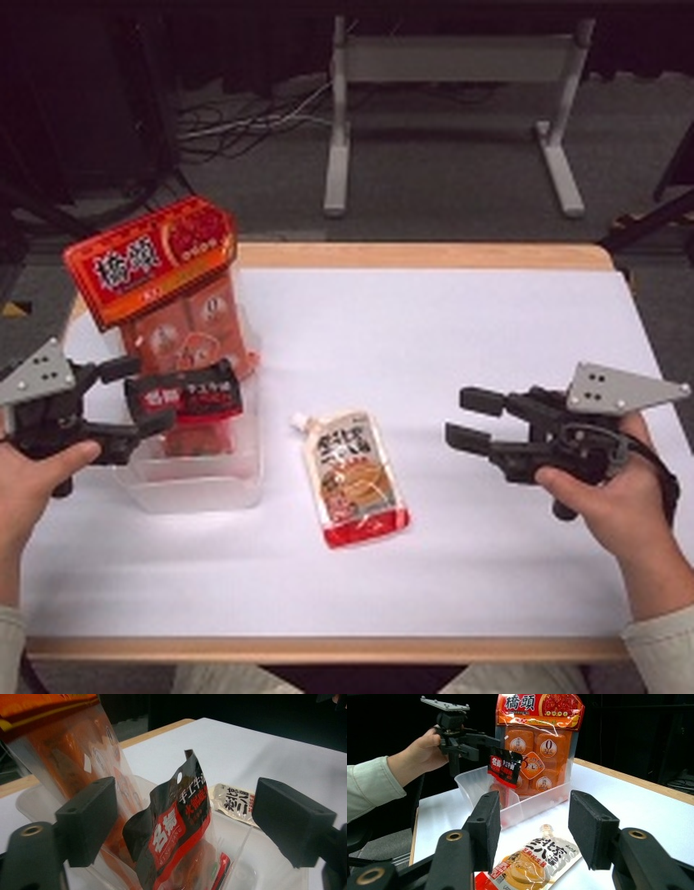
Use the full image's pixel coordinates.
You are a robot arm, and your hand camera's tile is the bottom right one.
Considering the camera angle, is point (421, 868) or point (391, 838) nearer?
point (421, 868)

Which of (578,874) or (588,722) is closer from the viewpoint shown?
(578,874)

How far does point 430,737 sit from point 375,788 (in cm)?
16.2

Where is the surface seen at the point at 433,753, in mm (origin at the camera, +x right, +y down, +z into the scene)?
(-197, -90, 403)

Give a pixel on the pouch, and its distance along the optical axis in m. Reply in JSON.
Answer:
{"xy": [539, 860], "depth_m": 0.258}

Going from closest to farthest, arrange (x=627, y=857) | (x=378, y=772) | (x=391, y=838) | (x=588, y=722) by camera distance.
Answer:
(x=627, y=857), (x=378, y=772), (x=588, y=722), (x=391, y=838)

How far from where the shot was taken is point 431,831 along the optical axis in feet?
1.24

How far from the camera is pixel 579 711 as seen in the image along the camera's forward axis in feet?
1.16

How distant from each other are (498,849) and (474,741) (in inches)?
9.50

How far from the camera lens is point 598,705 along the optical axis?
1335 mm

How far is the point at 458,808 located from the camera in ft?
1.47

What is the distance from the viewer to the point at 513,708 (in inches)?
15.22

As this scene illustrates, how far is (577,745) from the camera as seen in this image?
1.54 m

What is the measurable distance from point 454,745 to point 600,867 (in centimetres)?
33.3

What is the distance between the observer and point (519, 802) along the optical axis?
0.34m

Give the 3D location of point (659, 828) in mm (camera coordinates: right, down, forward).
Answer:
(240, 61, 301)

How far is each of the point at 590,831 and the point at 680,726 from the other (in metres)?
1.67

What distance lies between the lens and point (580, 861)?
262 mm
